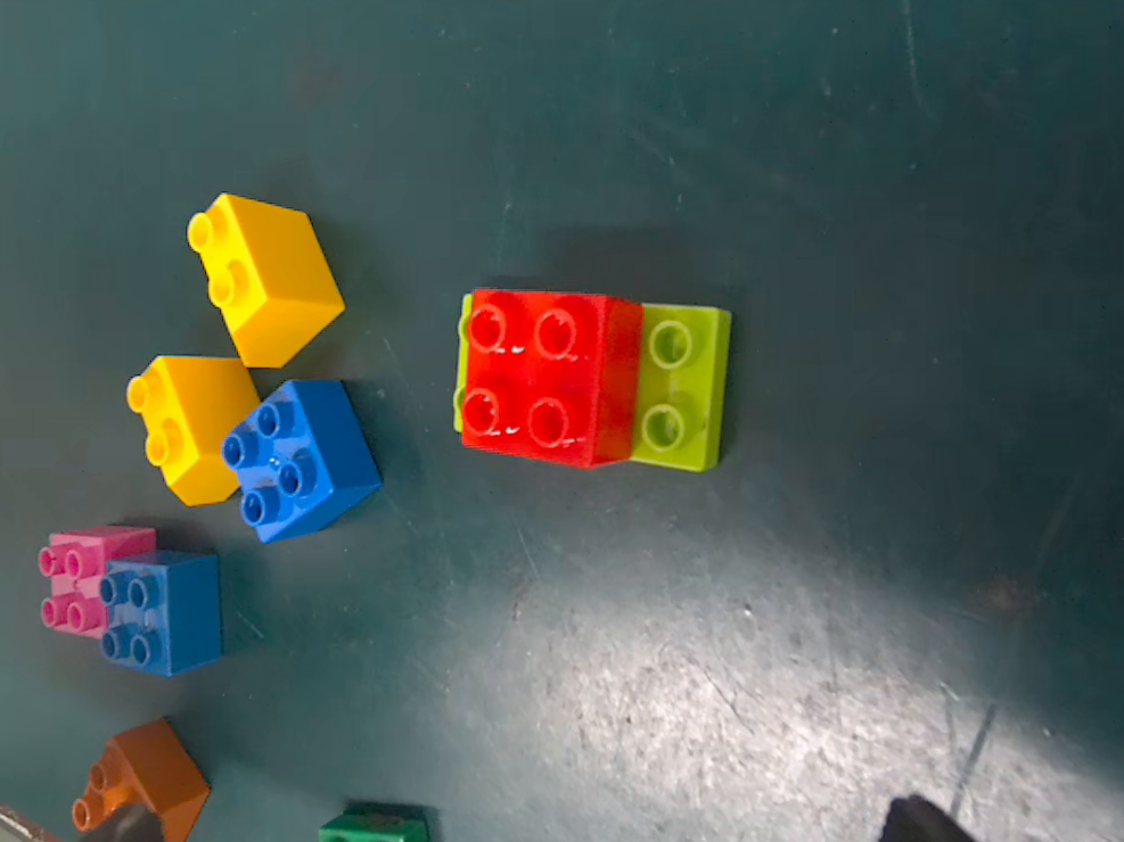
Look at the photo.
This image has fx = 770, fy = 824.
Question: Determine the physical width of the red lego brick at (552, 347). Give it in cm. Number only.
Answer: 3.8

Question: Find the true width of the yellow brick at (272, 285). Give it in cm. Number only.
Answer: 3.3

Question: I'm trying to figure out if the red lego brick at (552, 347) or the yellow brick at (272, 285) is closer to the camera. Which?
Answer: red lego brick

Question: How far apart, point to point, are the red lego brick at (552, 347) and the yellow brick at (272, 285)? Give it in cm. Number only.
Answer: 8.6

